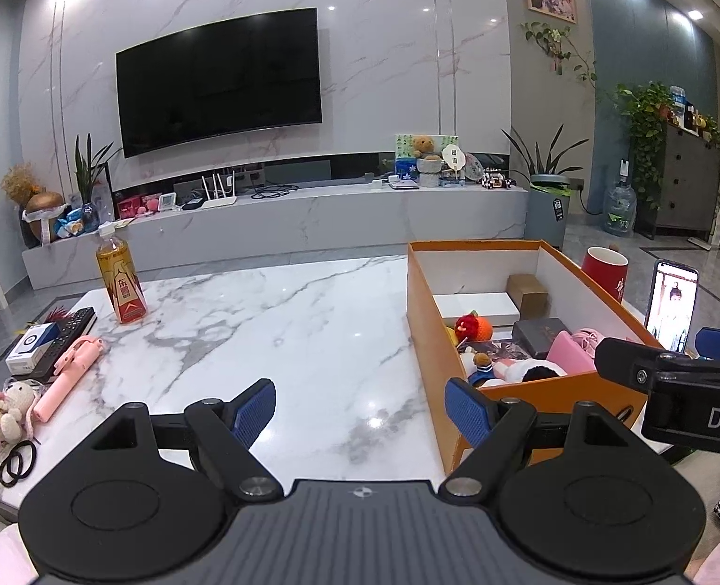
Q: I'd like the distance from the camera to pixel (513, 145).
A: Approx. 167.1 centimetres
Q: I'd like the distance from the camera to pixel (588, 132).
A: Approx. 158.5 centimetres
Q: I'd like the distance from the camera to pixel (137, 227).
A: Approx. 139.7 centimetres
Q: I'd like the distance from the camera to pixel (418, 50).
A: Approx. 139.4 centimetres
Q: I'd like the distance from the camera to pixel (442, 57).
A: Approx. 141.6 centimetres
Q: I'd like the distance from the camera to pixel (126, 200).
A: Approx. 147.5 centimetres
